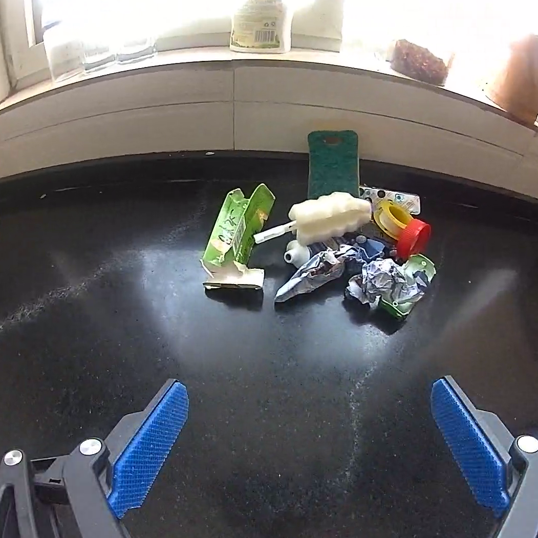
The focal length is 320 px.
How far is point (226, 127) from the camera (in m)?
0.361
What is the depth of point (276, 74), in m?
0.307
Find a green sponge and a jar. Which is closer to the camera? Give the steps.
Green sponge: at (334, 167), depth ≈ 36.4 cm
Jar: at (418, 62), depth ≈ 30.1 cm
Comparison: 30.1 < 36.4
Closer: jar
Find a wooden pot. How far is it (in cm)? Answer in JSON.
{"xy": [528, 77], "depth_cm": 27.1}
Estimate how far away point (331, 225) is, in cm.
31.4
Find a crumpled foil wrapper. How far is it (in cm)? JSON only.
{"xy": [316, 274], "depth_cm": 30.3}
